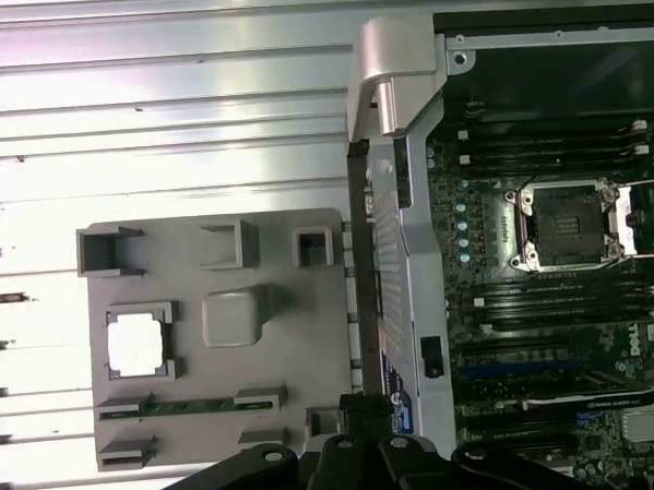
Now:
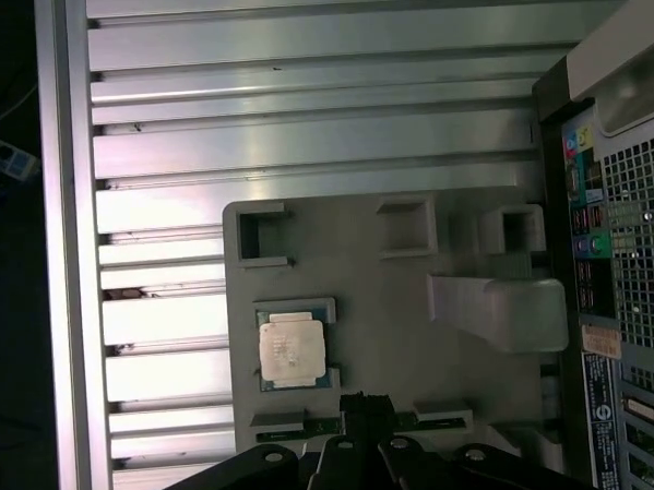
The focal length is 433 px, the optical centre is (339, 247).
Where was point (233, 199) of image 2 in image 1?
[96, 219]
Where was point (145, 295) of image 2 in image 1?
[27, 299]
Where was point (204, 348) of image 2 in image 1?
[74, 343]
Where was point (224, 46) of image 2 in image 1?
[92, 92]
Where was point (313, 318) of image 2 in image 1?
[153, 318]
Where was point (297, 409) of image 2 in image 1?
[142, 394]
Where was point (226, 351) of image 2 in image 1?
[89, 346]
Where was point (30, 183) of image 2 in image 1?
hidden
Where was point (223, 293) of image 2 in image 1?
[87, 297]
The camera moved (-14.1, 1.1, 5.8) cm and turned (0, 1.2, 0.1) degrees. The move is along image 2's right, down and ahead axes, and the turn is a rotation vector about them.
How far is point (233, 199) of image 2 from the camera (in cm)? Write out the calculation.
Same point in image 1: (96, 219)
Lens distortion: small
Without the rotation = (96, 219) rotated by (0, -1.2, -0.1) degrees = (84, 219)
Shift in x = 84 - 233 = -149 px
Pixels from centre = 84 - 339 = -255 px
Depth = (focal length * move right - pixels from centre * move ahead) / shift = (433 * (-14.1) - (-255) * 5.8) / (-149) = (-6105.3 - (-1479)) / (-149) = -4626.3 / (-149) = 31.0 cm
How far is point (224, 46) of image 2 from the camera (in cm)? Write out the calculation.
Same point in image 1: (92, 92)
Lens distortion: small
Without the rotation = (92, 92) rotated by (0, -1.2, -0.1) degrees = (80, 91)
Shift in x = 80 - 224 = -144 px
Pixels from centre = 80 - 339 = -259 px
Depth = (focal length * move right - pixels from centre * move ahead) / shift = (433 * (-14.1) - (-259) * 5.8) / (-144) = (-6105.3 - (-1502.2)) / (-144) = -4603.1 / (-144) = 32.0 cm
